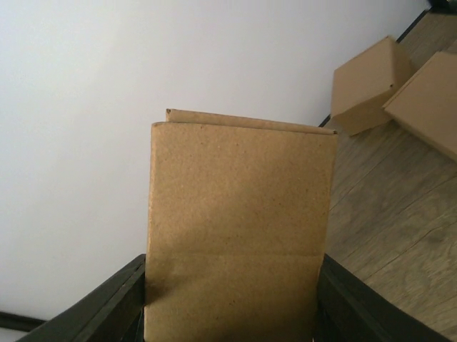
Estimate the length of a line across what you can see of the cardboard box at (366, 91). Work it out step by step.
Actual size ≈ 14.6 cm
Edges: (331, 114), (411, 63)
Apparent size = √((411 - 331)² + (114 - 63)²) = 95 px
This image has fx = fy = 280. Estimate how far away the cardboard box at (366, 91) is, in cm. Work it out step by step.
Distance = focal length × actual size / apparent size = 280 × 14.6 / 95 = 43.0 cm
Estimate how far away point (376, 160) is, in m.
0.41
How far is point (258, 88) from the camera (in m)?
0.53
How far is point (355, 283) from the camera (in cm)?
6.8
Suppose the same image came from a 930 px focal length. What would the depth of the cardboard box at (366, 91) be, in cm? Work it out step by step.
Distance = focal length × actual size / apparent size = 930 × 14.6 / 95 = 142.9 cm
